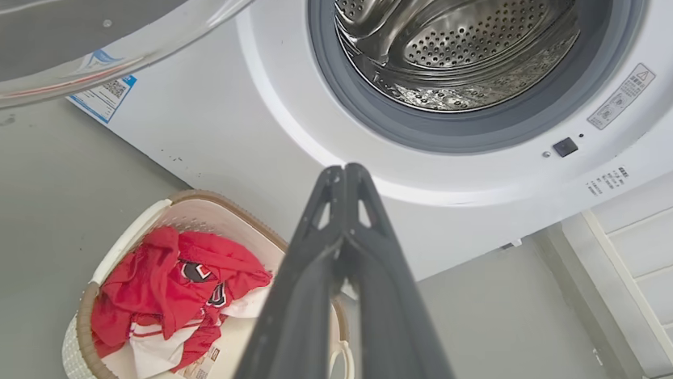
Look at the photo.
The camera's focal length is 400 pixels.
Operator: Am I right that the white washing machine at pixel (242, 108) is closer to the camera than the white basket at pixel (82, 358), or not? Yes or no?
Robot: No
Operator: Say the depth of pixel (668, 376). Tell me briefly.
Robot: From the lens, pixel (668, 376) is about 61 inches away.
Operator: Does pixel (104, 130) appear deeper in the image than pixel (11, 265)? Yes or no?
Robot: Yes
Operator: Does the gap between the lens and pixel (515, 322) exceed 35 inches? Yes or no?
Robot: Yes
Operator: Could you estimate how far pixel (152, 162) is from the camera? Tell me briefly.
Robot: The scene depth at pixel (152, 162) is 25 inches.
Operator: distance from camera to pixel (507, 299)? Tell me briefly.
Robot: Pixel (507, 299) appears at a camera distance of 50 inches.
